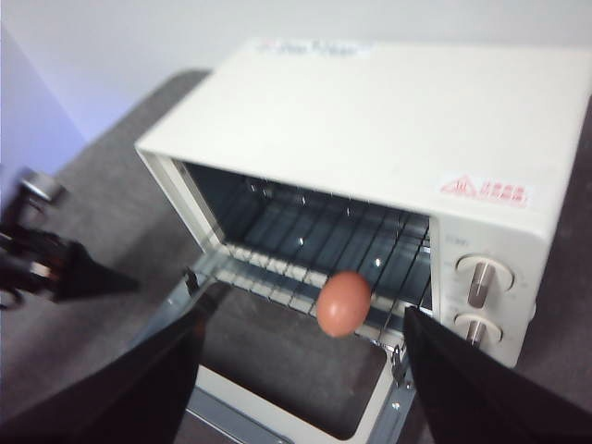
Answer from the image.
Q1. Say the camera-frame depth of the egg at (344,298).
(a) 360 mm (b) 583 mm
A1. (a)

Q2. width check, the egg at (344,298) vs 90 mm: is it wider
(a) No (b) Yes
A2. (a)

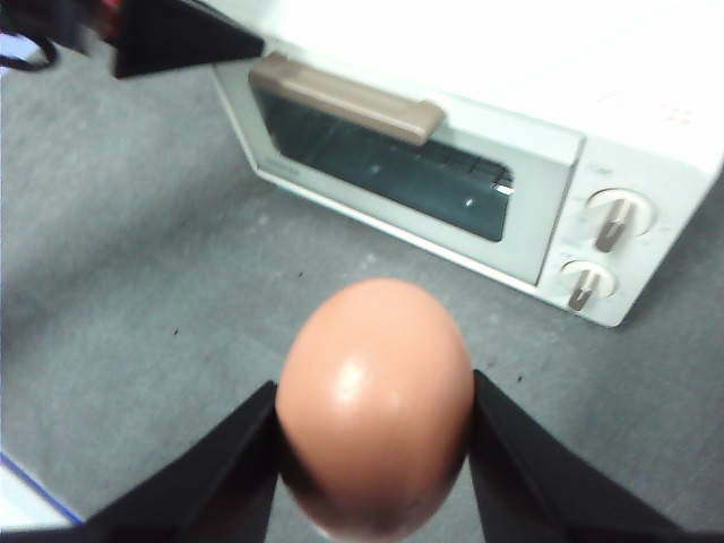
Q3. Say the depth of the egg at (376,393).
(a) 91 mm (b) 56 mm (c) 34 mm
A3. (a)

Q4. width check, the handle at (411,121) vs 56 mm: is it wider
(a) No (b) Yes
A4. (a)

